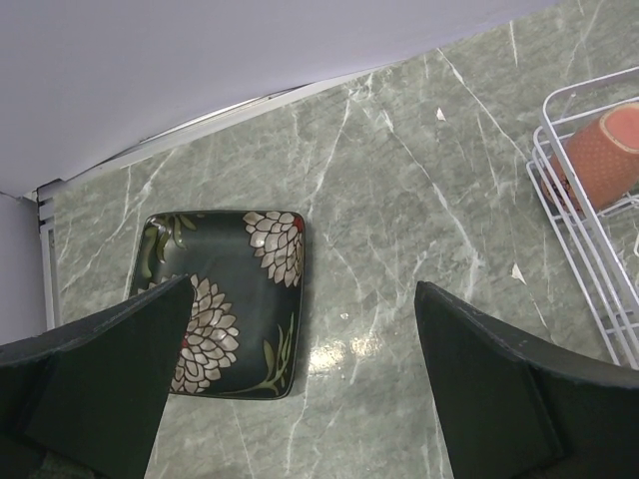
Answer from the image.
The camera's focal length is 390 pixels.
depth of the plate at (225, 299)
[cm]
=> about 42.4 centimeters
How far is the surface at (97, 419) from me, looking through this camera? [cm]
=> about 8.7 centimeters
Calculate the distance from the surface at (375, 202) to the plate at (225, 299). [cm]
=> about 19.7 centimeters
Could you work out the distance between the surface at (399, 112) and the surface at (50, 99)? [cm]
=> about 38.4 centimeters
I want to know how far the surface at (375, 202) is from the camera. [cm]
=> about 43.4 centimeters
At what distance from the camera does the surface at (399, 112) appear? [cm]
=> about 46.1 centimeters
